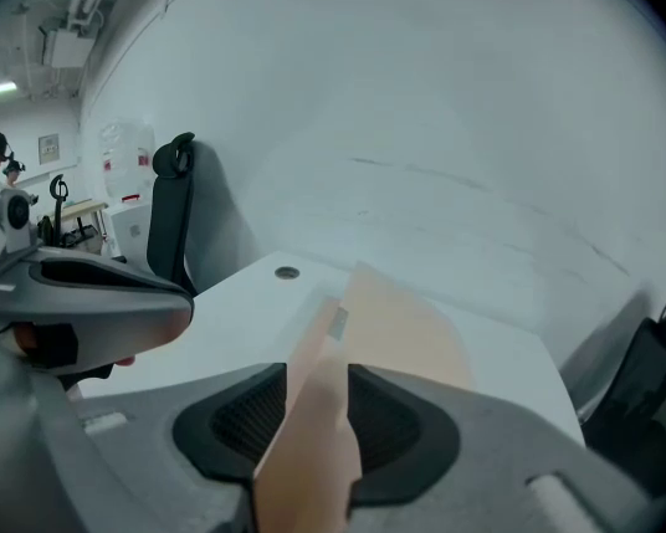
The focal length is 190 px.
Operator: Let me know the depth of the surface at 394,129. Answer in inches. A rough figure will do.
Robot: 15 in from the camera.
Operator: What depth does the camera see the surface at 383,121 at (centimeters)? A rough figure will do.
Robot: I'd say 38 cm.
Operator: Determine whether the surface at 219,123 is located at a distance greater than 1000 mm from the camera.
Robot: no
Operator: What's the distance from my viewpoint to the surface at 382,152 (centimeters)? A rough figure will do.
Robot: The camera is 41 cm from the surface at 382,152.
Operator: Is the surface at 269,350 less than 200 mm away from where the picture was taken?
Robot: no
